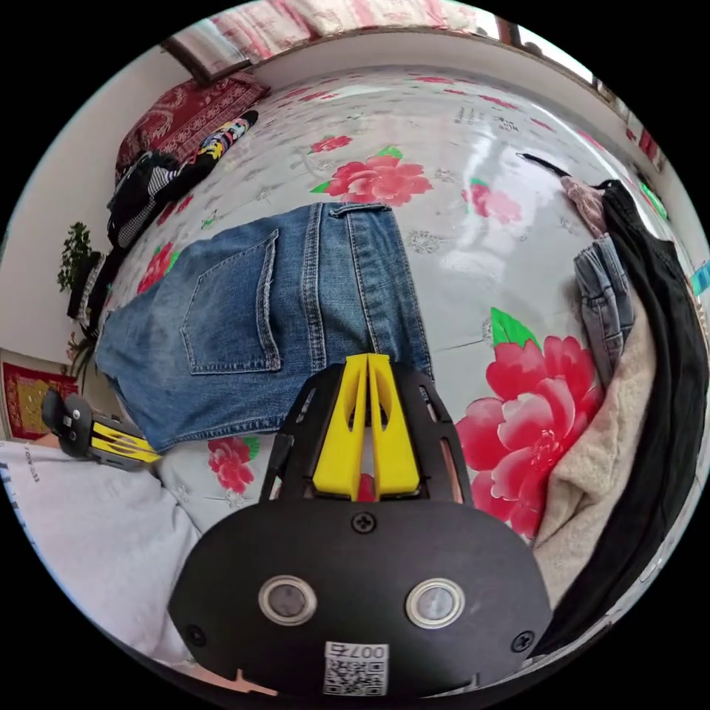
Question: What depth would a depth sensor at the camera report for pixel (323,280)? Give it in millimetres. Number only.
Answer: 192

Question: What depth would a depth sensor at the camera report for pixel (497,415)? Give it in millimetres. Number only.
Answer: 166

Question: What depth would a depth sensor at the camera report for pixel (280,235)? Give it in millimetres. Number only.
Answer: 212

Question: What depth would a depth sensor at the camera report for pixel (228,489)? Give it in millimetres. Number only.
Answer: 215

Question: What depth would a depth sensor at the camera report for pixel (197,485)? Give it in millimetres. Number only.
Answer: 227

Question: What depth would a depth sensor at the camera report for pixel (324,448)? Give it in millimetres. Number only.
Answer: 71

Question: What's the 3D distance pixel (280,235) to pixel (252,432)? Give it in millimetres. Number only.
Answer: 224

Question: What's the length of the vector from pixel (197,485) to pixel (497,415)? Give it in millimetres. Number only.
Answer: 401

